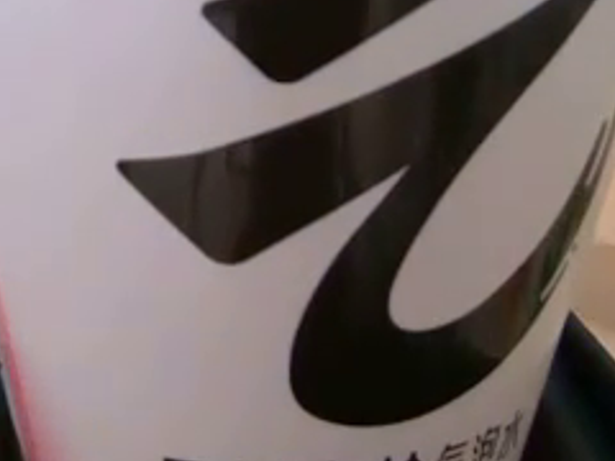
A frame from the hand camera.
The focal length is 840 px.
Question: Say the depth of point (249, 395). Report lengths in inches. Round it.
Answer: approx. 3 inches

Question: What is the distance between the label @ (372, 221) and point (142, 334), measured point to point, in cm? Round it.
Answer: approx. 2 centimeters

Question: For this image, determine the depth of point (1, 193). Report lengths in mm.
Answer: approx. 65 millimeters

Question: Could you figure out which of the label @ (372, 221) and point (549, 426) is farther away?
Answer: point (549, 426)

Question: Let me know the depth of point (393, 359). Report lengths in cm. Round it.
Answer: approx. 7 centimeters

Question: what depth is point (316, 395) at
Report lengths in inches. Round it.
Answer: approx. 3 inches

